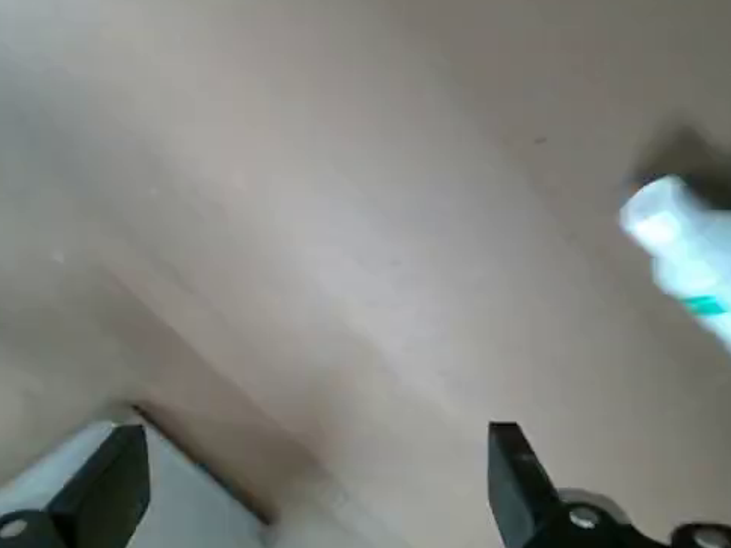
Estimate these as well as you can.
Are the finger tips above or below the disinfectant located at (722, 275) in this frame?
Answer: below
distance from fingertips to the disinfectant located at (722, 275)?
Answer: 20.2 cm
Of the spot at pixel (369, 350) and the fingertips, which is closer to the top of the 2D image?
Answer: the spot at pixel (369, 350)
